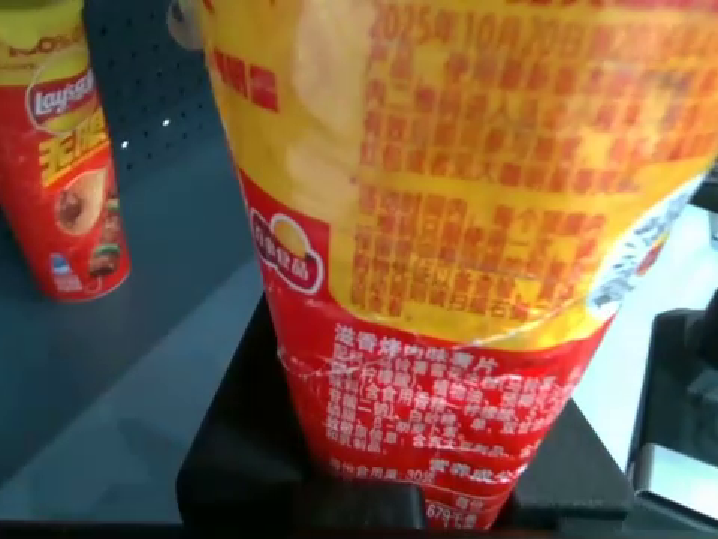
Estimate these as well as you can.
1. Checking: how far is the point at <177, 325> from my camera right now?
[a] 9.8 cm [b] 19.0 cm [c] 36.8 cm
[c]
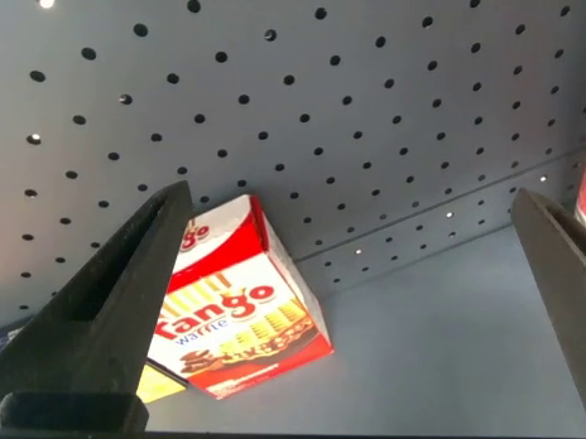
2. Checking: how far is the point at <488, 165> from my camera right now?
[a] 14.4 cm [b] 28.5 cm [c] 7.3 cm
[b]
